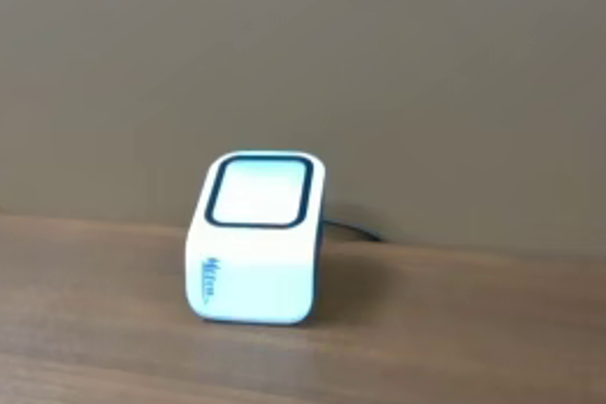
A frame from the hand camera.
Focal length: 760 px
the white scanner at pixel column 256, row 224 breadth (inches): 4
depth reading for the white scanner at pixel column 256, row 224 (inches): 21
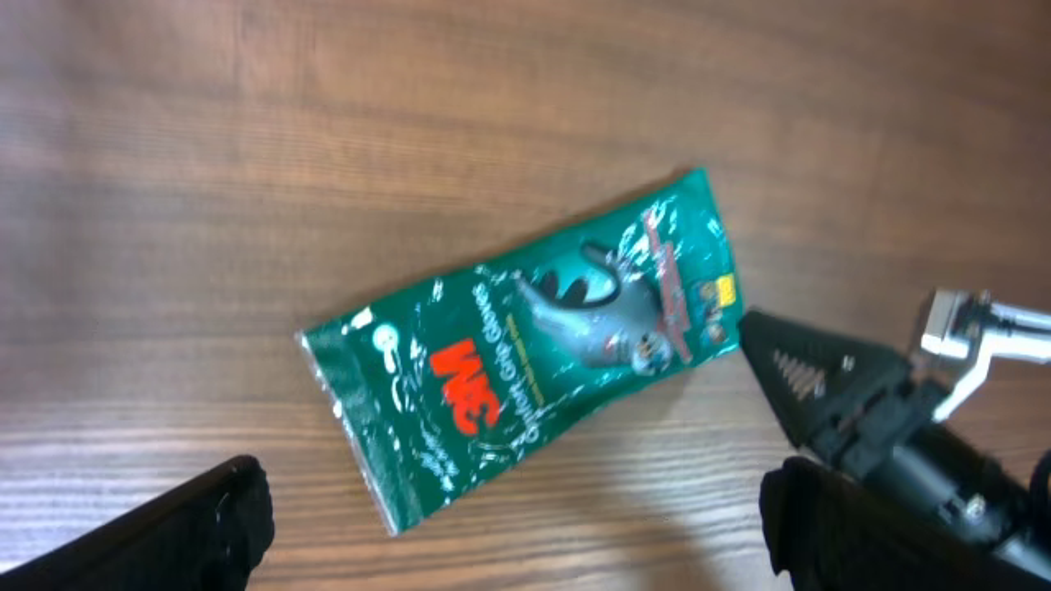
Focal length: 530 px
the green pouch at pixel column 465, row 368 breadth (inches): 5
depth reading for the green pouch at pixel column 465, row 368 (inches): 13
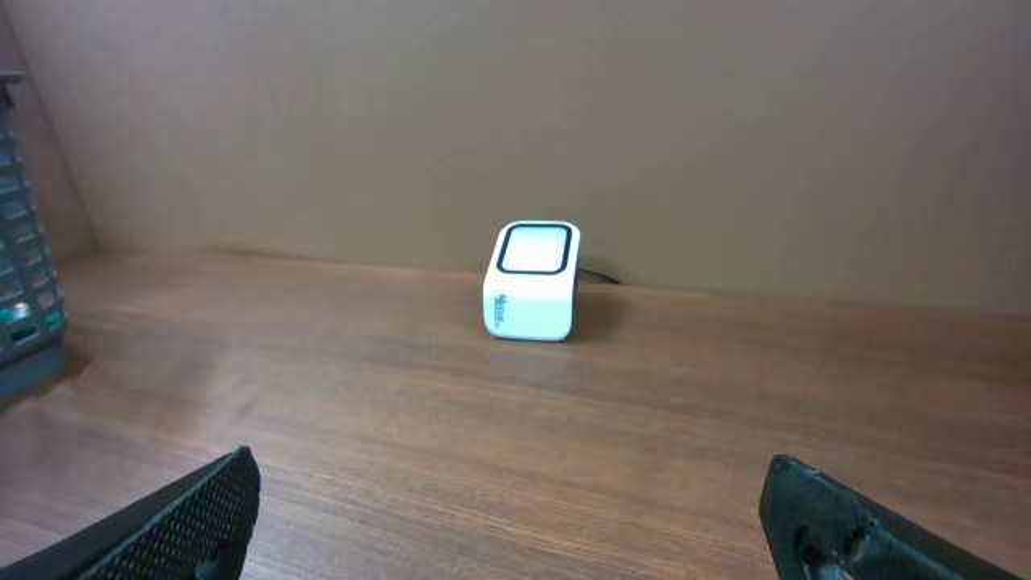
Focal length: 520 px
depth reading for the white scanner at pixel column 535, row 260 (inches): 21
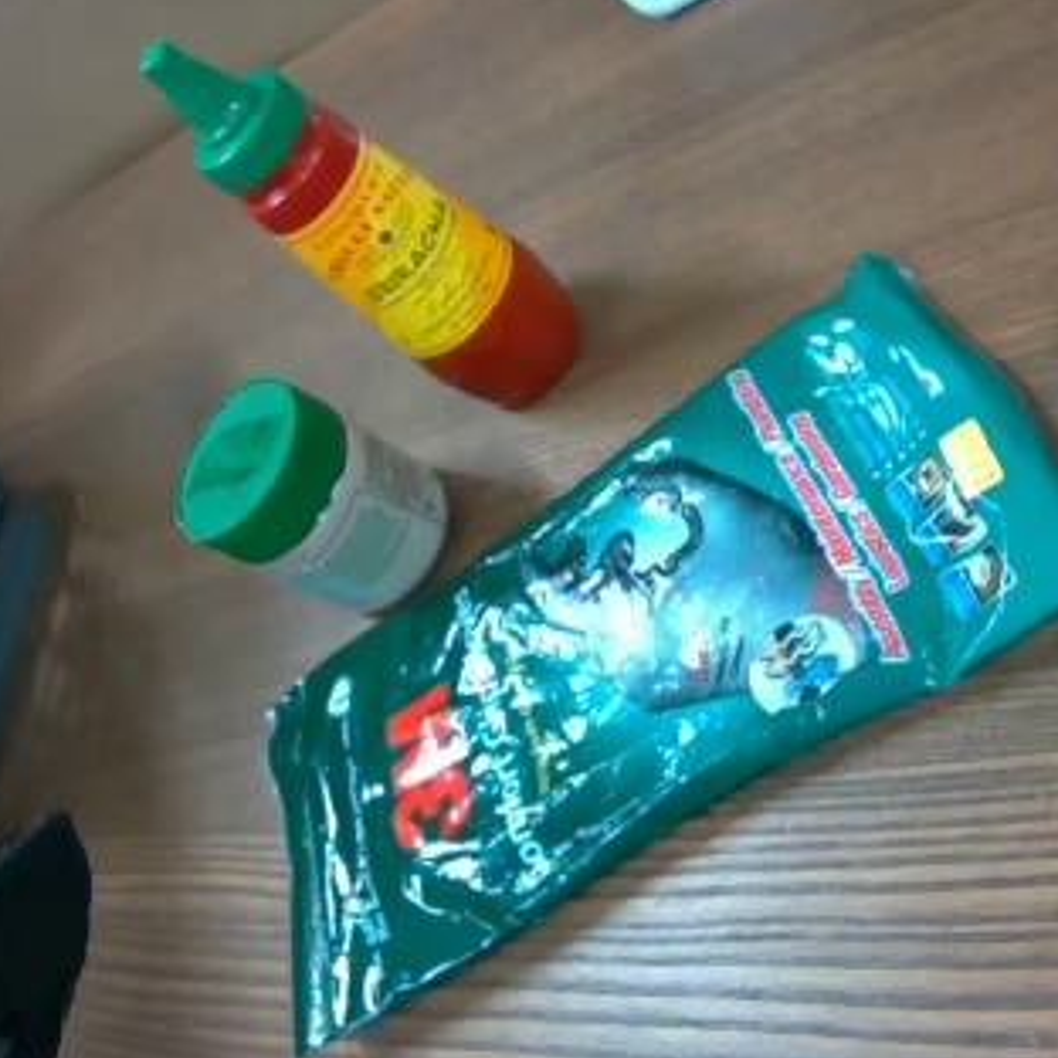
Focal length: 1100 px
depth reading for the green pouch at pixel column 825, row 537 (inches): 13
